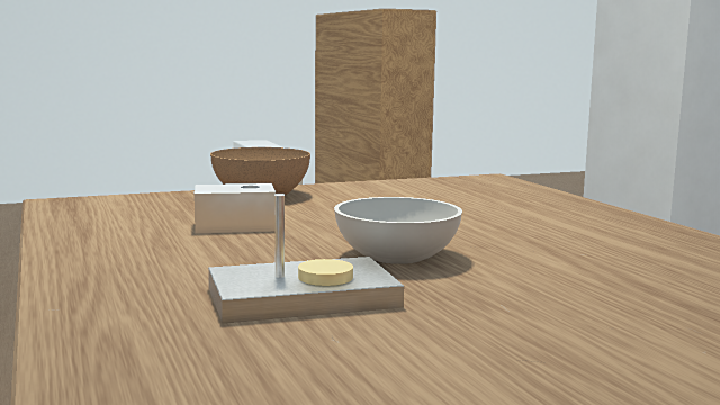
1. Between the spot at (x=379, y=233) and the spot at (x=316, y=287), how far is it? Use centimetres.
9.1
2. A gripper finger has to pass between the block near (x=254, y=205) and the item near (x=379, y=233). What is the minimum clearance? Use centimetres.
7.7
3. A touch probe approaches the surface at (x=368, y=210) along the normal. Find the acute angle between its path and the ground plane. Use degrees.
16
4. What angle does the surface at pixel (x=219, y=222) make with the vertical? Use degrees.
0
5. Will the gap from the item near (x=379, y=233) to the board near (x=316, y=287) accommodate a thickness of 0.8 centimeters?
Yes
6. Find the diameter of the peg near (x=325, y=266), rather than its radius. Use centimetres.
3.4
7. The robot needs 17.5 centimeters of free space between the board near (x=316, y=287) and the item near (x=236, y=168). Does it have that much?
Yes
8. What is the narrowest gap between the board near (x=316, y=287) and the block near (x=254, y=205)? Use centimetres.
14.5
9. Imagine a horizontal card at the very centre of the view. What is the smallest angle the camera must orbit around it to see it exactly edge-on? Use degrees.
11
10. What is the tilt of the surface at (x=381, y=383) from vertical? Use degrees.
90
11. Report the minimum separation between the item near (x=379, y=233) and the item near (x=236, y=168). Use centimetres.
16.5
